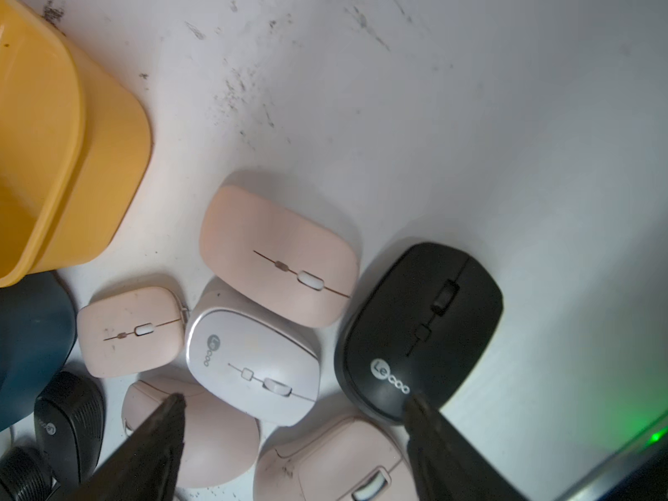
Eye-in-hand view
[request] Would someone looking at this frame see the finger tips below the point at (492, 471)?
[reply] No.
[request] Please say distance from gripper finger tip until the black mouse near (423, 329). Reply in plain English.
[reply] Straight-line range from the fingertips to the black mouse near (423, 329): 7.3 cm.
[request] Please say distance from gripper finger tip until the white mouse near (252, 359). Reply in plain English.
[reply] Straight-line range from the fingertips to the white mouse near (252, 359): 7.9 cm.
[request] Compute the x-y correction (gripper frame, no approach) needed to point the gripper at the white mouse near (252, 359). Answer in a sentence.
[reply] To line the gripper up with the white mouse near (252, 359) in its own frame, it should move 2.7 cm left and 4.3 cm down.
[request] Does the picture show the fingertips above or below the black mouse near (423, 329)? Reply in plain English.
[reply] The fingertips appear below the black mouse near (423, 329) in the picture.
